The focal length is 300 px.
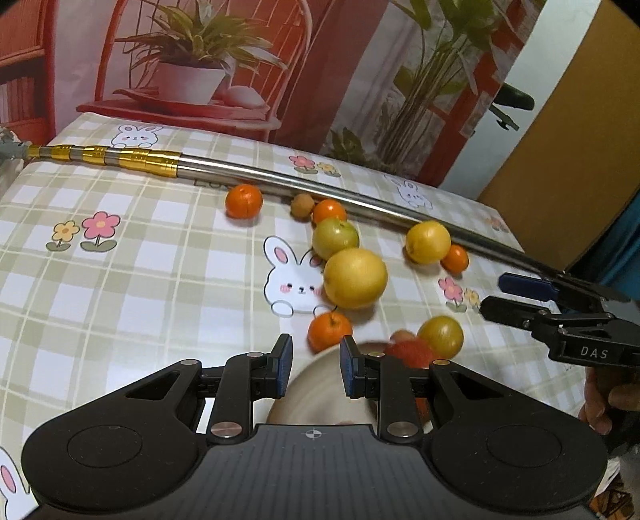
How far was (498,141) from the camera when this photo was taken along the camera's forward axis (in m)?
0.95

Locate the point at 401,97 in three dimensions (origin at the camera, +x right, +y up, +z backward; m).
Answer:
(0.202, 0.402, -0.595)

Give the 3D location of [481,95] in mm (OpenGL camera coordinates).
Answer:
(442, 458, -597)

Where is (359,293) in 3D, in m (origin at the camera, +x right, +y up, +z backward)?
(0.038, -0.021, -0.249)

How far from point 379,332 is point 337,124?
536 mm

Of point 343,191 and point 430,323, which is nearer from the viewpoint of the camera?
point 430,323

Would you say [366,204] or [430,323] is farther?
[366,204]

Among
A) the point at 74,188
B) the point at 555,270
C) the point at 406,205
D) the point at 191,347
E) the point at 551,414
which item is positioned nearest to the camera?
the point at 551,414

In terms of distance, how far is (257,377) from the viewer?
9.9 centimetres

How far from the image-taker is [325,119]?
62.2 centimetres

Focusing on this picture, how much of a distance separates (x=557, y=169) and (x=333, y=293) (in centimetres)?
65.4

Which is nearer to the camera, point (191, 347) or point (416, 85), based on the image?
point (191, 347)

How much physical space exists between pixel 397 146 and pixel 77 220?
27.88 inches

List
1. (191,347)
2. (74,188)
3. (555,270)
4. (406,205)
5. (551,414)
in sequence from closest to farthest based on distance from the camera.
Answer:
(551,414)
(191,347)
(74,188)
(406,205)
(555,270)

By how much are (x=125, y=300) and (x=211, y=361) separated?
8.8cm

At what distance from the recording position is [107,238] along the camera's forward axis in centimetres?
23.0

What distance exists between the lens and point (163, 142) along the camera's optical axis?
14.11 inches

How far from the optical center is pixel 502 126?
2.626 ft

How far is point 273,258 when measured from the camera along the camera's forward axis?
290 mm

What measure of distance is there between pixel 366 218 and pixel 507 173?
0.50m

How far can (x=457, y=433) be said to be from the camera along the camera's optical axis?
5.5cm

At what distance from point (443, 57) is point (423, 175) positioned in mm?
354

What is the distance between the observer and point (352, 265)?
0.25 meters
